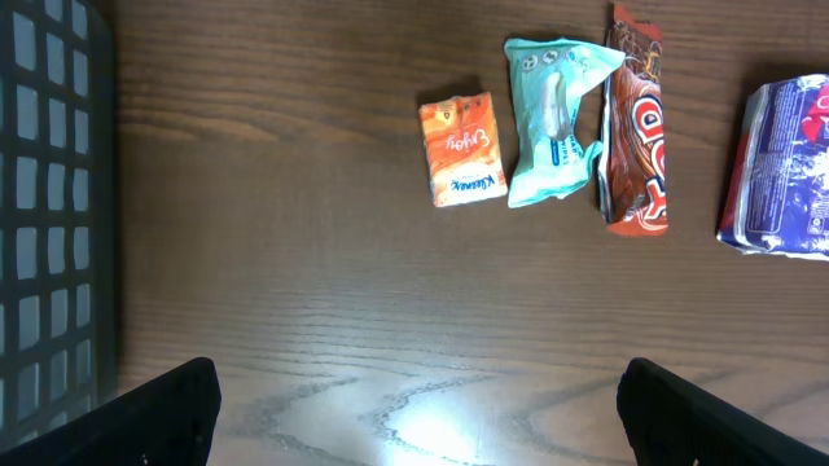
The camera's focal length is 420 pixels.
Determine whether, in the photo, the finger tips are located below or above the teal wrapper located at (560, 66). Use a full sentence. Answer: The finger tips appear below the teal wrapper located at (560, 66) in the photo.
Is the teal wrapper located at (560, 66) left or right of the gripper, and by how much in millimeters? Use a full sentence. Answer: The lateral move that lines the hand up with the teal wrapper is 96 mm to the right.
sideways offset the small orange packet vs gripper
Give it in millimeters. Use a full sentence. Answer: Measured left/right from the fingertips, the small orange packet sits 27 mm to the right.
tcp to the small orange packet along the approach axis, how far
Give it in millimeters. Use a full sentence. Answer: The approach depth from the fingertips to the small orange packet is about 230 mm.
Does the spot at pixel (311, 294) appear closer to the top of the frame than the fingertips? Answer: Yes.
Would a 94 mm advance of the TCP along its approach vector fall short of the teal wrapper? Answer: Yes.
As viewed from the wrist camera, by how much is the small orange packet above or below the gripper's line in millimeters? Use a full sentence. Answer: In the gripper's frame, the small orange packet sits relative to its pointing line, up or down, at 15 mm up.
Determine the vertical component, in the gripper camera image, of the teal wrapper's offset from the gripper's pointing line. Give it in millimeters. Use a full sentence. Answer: In the wrist camera image, the vertical offset of the teal wrapper from the gripper's pointing line is 49 mm up.
